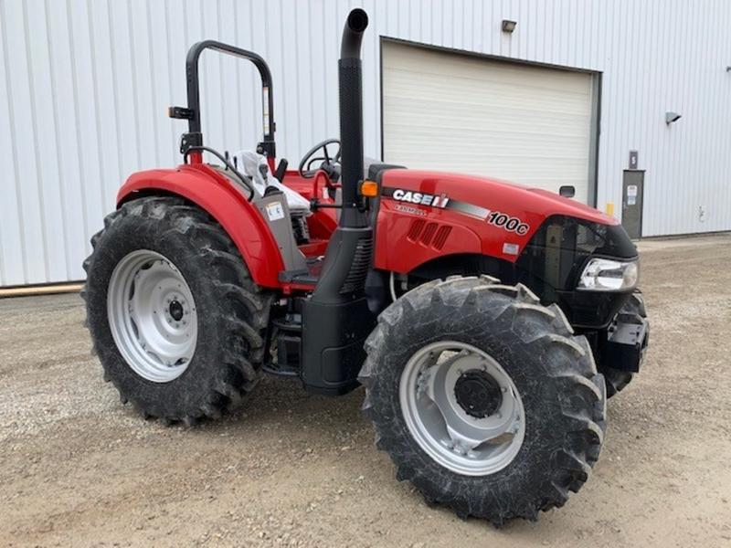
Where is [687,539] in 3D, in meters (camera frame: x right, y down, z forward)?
(1.21, 1.00, 2.41)

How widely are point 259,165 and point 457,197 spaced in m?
1.27

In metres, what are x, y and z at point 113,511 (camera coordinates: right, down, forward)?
(-1.00, 0.95, 2.55)

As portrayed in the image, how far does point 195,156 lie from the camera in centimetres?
352

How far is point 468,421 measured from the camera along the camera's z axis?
260 cm

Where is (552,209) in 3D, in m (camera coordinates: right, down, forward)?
(0.78, -0.27, 2.68)

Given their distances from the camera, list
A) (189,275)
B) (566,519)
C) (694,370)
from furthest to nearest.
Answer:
(694,370), (189,275), (566,519)

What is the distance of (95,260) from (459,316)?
2140 millimetres

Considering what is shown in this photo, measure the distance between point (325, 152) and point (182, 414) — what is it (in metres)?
1.81

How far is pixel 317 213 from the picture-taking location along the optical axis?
13.2 feet

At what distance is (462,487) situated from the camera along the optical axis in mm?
2463

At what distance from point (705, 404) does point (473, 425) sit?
2.02 metres

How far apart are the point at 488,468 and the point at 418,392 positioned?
0.40m

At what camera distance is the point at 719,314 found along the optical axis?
621 centimetres

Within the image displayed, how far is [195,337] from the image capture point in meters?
3.27

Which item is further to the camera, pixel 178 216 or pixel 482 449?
pixel 178 216

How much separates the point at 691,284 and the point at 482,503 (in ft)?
22.1

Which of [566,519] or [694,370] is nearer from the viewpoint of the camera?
[566,519]

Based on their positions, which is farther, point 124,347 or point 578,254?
point 124,347

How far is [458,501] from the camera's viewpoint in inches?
97.2

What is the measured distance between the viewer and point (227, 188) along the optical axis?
3.26 m

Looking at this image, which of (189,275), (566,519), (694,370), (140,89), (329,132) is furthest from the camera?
(329,132)

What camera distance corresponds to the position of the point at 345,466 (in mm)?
2967
